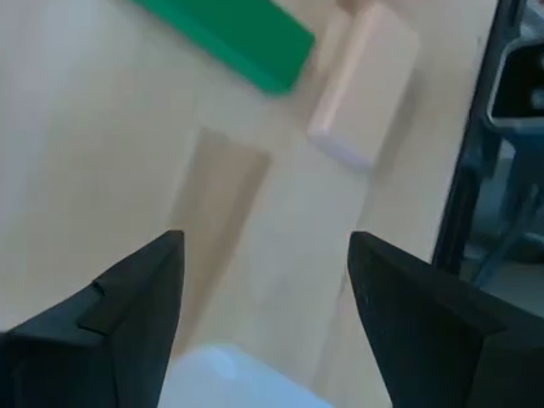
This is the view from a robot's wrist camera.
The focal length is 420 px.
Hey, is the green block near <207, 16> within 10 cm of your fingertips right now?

yes

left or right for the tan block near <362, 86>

My answer: right.

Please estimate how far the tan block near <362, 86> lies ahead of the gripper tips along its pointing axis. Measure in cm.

7.4 cm ahead.

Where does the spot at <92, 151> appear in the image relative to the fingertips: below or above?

The spot at <92, 151> appears above the fingertips in the image.

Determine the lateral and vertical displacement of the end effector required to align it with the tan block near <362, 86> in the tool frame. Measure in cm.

Shift 4.0 cm right and 3.3 cm up.

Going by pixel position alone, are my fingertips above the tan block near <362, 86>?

No.

